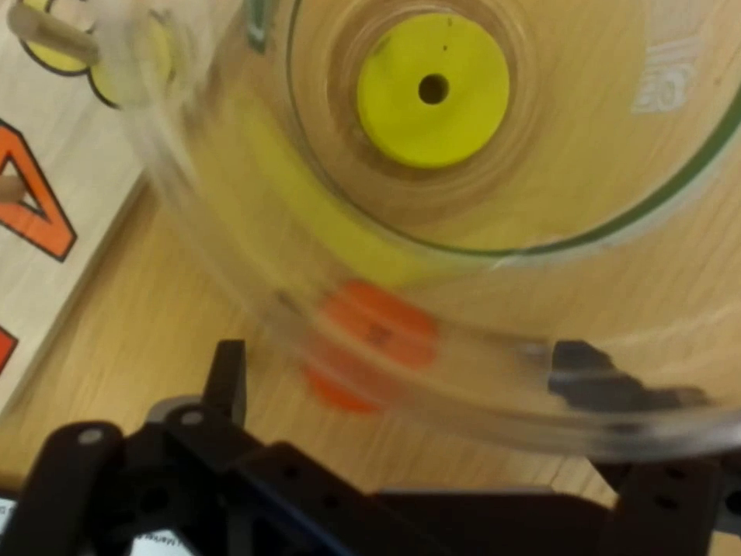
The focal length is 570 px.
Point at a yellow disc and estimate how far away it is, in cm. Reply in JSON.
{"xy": [433, 88], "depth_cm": 14.1}
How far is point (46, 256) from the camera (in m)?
0.15
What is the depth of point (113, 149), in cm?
14.6
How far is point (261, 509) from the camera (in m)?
0.09
